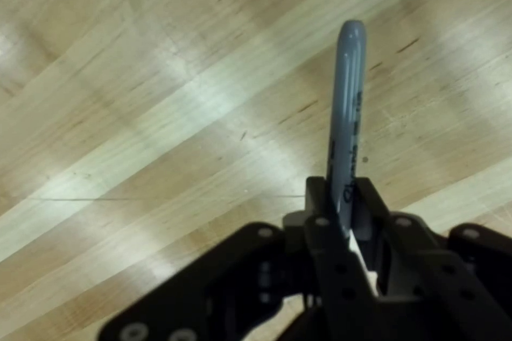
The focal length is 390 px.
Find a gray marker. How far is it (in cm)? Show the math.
Location: (349, 77)
Opposite edges: (331, 126), (359, 129)
Span in the image = sqrt((359 - 331)^2 + (129 - 126)^2) = 28 px
Real span: about 1.1 cm
Distance = focal length * real span / span in the image = 390 * 1.1 / 28 = 15.3 cm
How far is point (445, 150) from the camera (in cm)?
21.2
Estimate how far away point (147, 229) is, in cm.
25.3
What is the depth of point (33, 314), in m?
0.292
